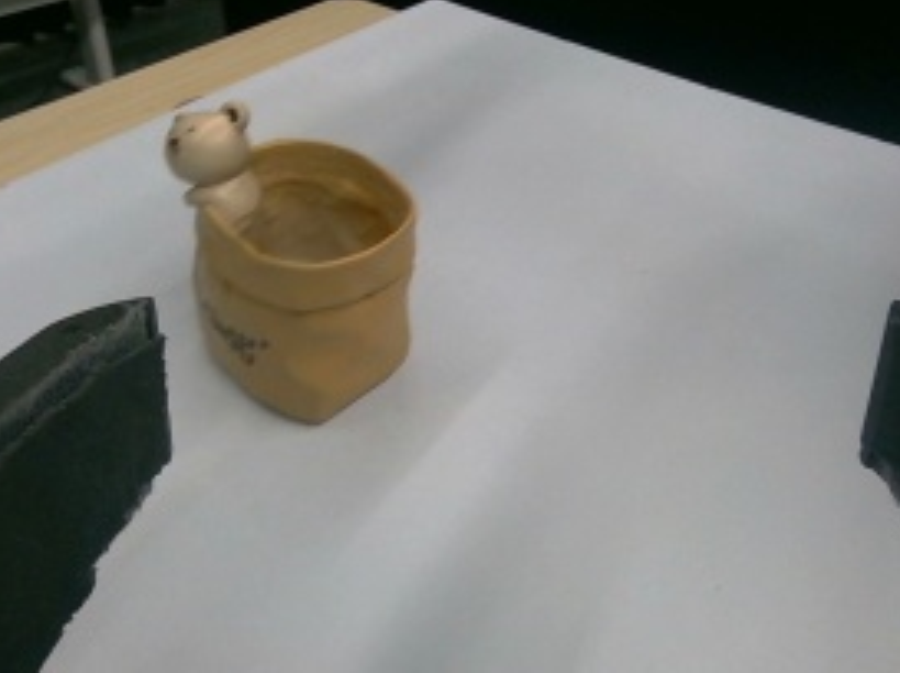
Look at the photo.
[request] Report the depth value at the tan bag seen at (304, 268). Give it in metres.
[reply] The z-distance from the camera to the tan bag seen at (304, 268) is 0.219 metres.
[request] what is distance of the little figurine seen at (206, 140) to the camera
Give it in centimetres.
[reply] From the lens, the little figurine seen at (206, 140) is about 22.6 centimetres away.
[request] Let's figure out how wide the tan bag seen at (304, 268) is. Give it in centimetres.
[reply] The true width of the tan bag seen at (304, 268) is 7.4 centimetres.
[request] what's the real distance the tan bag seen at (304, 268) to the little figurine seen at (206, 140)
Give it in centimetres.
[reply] Measured point to point, the tan bag seen at (304, 268) and the little figurine seen at (206, 140) are 5.3 centimetres apart.
